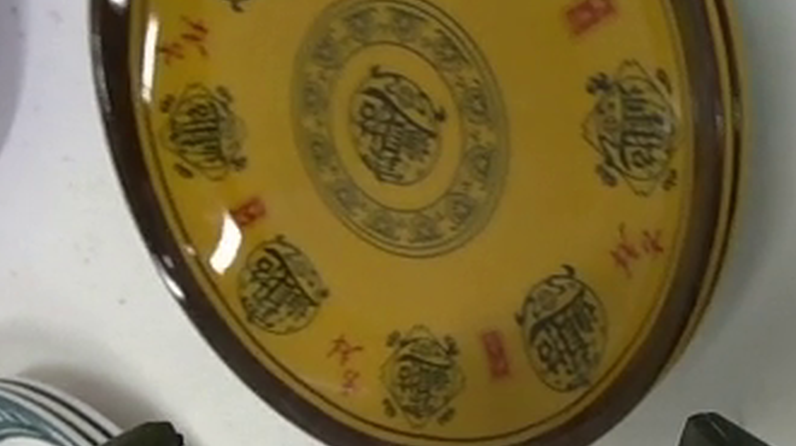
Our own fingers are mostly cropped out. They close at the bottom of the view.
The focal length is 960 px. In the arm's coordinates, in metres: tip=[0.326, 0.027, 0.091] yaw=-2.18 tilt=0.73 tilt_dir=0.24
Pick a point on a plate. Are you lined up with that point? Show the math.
Plate: pixel (418, 59)
Spot straight below the gripper: (581, 322)
Offset right in the picture ≈ -0.040 m
Offset up in the picture ≈ 0.047 m
Picture right, in the arm's axes = (cos(yaw), sin(yaw)) = (cos(-2.18), sin(-2.18)) = (-0.572, -0.820)
Picture up, in the arm's axes = (-sin(yaw), cos(yaw)) = (0.820, -0.572)
Move = offset right * picture right + offset up * picture up = -0.040 * (-0.572, -0.820) + 0.047 * (0.820, -0.572) = (0.061, 0.006) m
Goal = tip + move = (0.326, 0.027) + (0.061, 0.006) = (0.387, 0.033) m
Length of the move = sqrt(0.061^2 + 0.006^2) = 0.061 m
Lined up (within 0.02 m)? 0.061 >= 0.02, so no
